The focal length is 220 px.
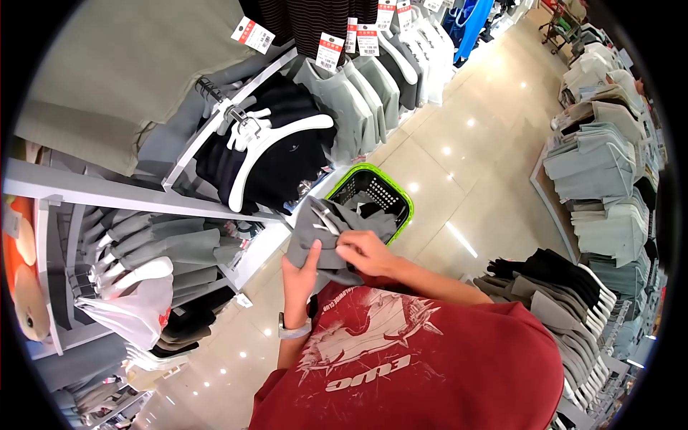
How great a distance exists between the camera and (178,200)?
496 mm

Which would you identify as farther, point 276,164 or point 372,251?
point 276,164

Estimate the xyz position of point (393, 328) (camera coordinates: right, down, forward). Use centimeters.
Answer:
(7.6, 15.7, 28.4)

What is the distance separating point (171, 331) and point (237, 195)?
76.3 cm

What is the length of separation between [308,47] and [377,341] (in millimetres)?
536

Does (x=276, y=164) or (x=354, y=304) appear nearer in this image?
(x=354, y=304)

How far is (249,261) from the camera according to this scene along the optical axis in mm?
1397

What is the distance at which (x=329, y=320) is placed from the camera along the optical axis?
0.380m

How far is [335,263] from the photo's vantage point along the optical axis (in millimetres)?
405

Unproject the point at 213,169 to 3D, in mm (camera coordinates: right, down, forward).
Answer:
(-444, -174, 657)

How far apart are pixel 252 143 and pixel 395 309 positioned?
0.514m

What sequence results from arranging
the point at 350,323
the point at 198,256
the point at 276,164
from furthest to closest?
the point at 276,164 → the point at 198,256 → the point at 350,323

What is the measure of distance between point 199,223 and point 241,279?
2.863 feet

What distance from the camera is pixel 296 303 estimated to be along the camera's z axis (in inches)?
13.49

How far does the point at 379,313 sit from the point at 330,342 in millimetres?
96

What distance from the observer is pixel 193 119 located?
0.608m

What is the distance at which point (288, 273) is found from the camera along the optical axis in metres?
0.345

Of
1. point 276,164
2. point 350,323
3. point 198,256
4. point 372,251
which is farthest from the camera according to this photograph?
point 276,164

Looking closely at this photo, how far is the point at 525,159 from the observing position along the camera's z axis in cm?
147.8

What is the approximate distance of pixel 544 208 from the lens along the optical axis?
142.8 cm

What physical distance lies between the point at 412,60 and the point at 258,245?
1.374m

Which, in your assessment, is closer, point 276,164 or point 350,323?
point 350,323

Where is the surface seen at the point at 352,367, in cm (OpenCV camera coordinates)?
(1.6, 20.2, 25.0)
